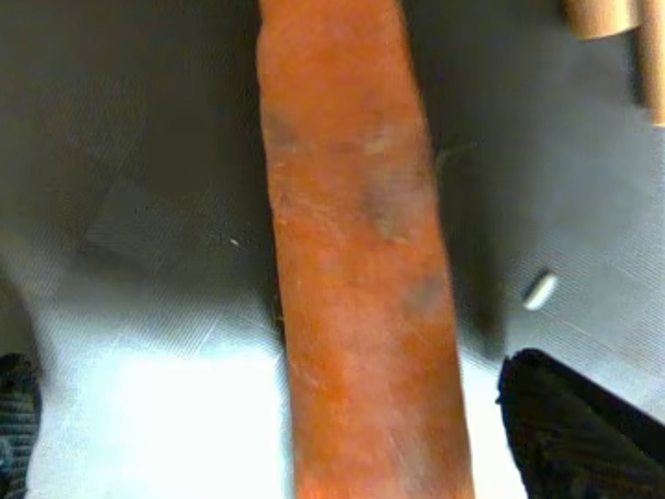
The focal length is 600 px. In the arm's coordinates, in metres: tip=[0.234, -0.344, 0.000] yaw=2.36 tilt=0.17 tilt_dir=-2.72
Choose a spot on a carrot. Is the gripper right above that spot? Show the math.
Carrot: pixel (379, 420)
Going straight down, the gripper lands at: (262, 364)
Error right in the picture ≈ 0.014 m
Error up in the picture ≈ 0.004 m
Picture right, in the arm's axes = (cos(yaw), sin(yaw)) = (cos(2.36), sin(2.36)) = (-0.710, 0.704)
Picture up, in the arm's axes = (-sin(yaw), cos(yaw)) = (-0.704, -0.710)
Move = error right · picture right + error up · picture up = 0.014 · (-0.710, 0.704) + 0.004 · (-0.704, -0.710) = (-0.013, 0.007) m
New position = tip + move = (0.234, -0.344) + (-0.013, 0.007) = (0.221, -0.337) m
Length of the move = √((-0.013)² + 0.007²) = 0.015 m
Lined up (within 0.02 m)? 0.015 < 0.02, so yes
